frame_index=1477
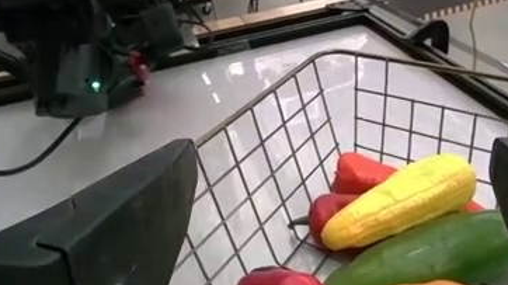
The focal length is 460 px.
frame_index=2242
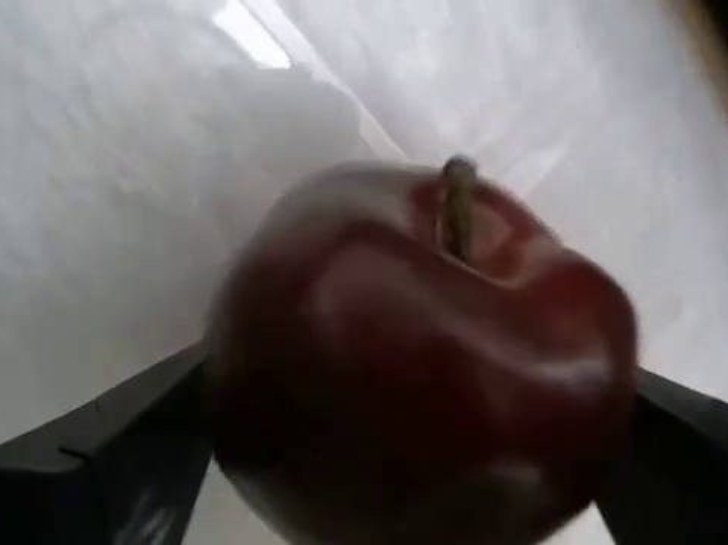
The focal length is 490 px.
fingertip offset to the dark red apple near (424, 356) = right 0.1 centimetres; up 2.2 centimetres; back 3.7 centimetres
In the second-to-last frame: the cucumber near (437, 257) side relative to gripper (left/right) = right
